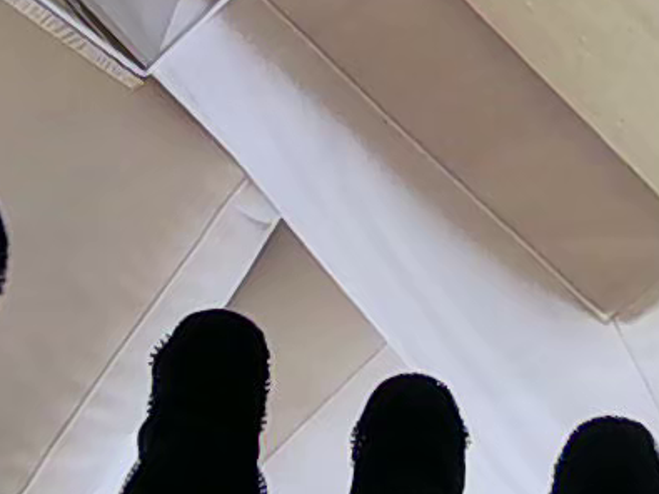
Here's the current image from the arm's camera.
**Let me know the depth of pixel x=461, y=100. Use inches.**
Maybe 19.8 in.

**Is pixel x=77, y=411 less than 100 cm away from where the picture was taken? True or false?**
True.

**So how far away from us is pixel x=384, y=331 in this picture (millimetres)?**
About 509 mm from the camera.

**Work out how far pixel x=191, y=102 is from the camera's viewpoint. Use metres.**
Somewhere near 0.520 m.

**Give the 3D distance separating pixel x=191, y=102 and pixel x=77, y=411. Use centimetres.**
18.7 cm or so.

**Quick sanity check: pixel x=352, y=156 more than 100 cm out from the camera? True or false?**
False.

